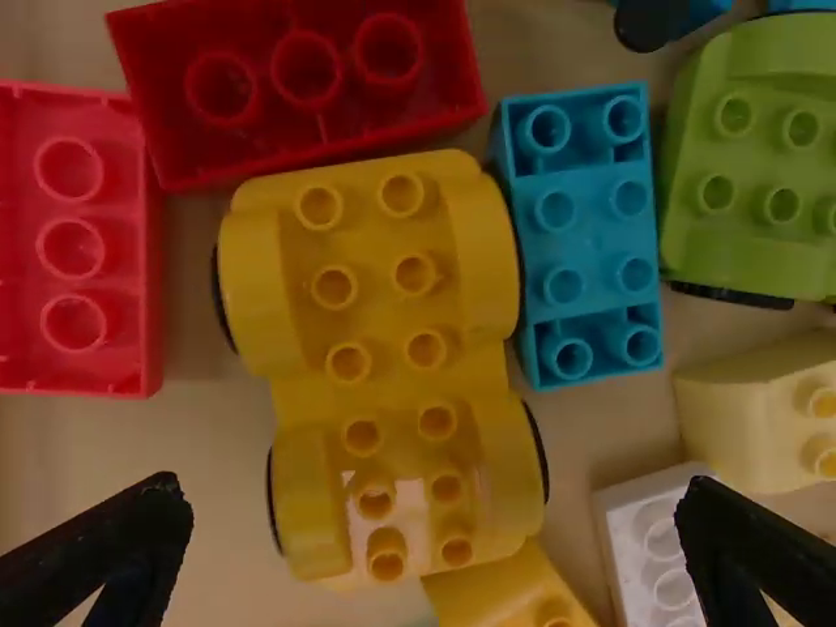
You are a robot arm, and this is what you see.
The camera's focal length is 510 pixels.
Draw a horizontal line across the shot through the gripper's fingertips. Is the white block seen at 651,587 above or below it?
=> below
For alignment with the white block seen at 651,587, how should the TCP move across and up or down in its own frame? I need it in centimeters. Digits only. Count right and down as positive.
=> [6.1, 5.5]
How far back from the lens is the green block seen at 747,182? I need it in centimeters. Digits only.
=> 11.2
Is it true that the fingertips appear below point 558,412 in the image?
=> yes
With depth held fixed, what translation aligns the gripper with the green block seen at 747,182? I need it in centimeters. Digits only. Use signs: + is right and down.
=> [7.0, -5.1]
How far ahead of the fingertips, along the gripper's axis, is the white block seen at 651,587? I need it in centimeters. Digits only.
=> 2.3
